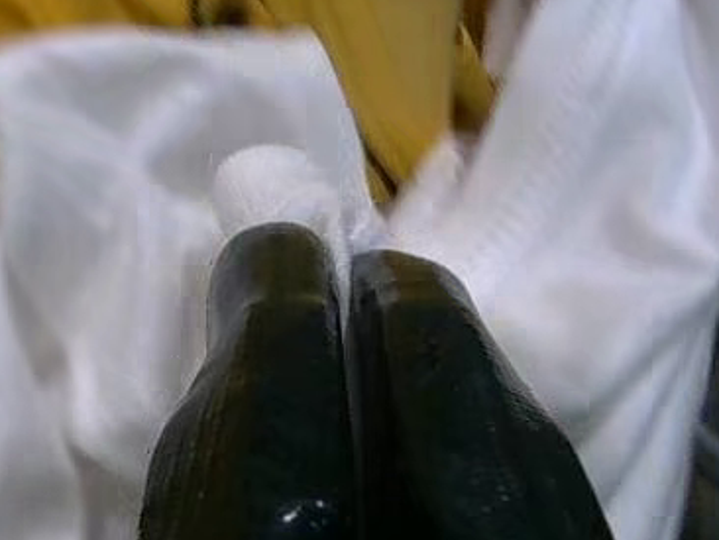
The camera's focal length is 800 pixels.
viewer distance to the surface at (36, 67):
0.127 metres
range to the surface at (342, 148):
0.147 metres
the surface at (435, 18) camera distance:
0.157 metres
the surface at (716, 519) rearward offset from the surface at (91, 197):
0.943 metres
